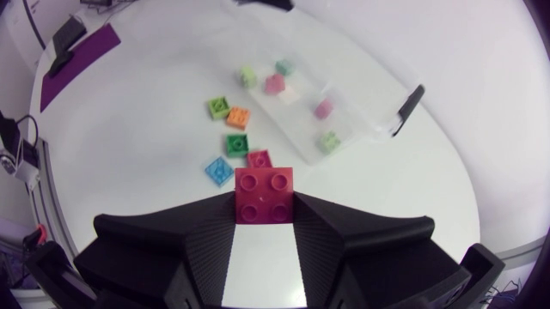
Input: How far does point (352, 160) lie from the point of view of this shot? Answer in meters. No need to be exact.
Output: 0.33 meters
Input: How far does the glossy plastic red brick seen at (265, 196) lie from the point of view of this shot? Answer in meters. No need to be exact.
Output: 0.10 meters
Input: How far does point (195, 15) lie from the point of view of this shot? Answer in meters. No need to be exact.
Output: 0.48 meters
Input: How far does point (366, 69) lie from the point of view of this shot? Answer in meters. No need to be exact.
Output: 0.28 meters
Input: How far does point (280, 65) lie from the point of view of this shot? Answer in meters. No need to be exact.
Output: 0.21 meters
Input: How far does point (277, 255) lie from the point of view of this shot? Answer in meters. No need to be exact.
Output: 0.25 meters
